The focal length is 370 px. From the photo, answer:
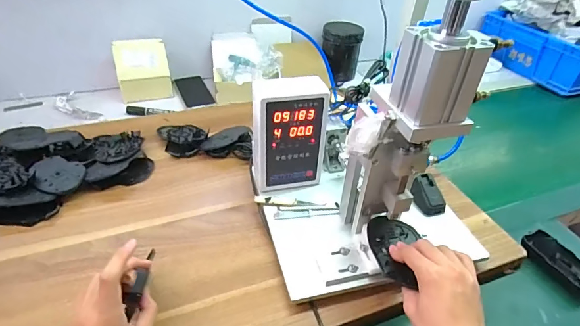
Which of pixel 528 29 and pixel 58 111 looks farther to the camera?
pixel 528 29

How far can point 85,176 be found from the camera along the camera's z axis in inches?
24.81

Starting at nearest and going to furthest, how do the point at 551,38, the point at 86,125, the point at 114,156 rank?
the point at 114,156
the point at 86,125
the point at 551,38

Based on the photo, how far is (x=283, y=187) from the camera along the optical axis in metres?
0.634

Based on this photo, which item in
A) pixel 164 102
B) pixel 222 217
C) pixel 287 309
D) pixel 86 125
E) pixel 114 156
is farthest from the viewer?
pixel 164 102

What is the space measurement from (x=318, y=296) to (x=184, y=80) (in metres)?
0.742

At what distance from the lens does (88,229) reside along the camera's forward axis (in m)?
0.584

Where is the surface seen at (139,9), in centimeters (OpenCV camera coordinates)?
(-39.6, -40.5, 96.8)

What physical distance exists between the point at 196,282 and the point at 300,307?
0.147 m

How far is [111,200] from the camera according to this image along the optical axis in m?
0.620

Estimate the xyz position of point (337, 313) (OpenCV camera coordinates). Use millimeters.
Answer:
(61, 195, 476)

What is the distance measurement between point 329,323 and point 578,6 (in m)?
1.178

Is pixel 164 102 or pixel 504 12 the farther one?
pixel 504 12

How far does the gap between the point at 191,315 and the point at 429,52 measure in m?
0.413

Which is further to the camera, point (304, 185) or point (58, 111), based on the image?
point (58, 111)

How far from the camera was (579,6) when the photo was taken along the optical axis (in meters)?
1.057

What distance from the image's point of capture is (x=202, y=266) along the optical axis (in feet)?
1.738

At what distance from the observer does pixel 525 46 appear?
1137 millimetres

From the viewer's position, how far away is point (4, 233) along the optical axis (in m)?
0.555

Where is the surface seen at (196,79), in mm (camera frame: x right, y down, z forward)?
(-260, -233, 1019)

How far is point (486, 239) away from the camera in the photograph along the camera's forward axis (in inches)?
23.23

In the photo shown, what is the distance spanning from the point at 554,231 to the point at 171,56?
0.997 m

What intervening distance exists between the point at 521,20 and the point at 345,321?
3.791 feet
